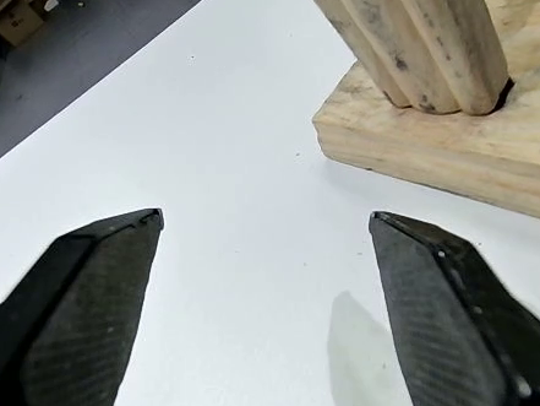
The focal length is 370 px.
Of the point at (418, 15) and the point at (410, 107), the shallower in depth is the point at (418, 15).
The z-distance from the camera to the point at (459, 63) is 11.2 cm.
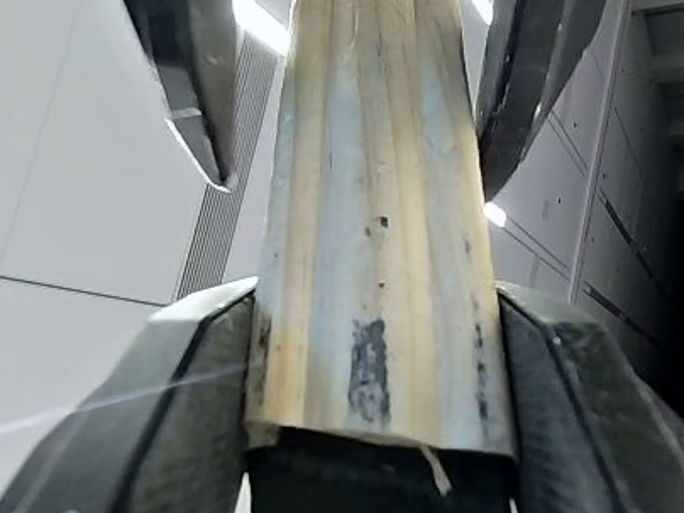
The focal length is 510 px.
Of the point at (224, 378) and the point at (452, 71), the shallower in depth is the point at (224, 378).
The z-distance from the camera to the point at (207, 77) is 10.8 cm.
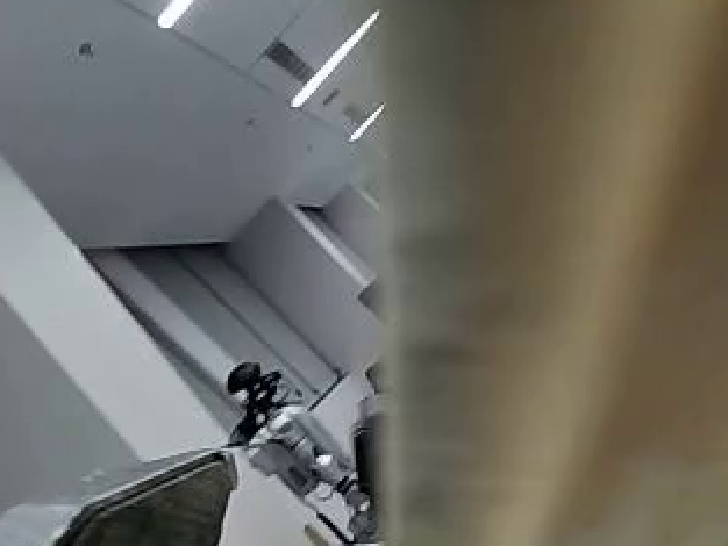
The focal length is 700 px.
The z-distance from the camera to the point at (529, 296) is 5.1 cm.
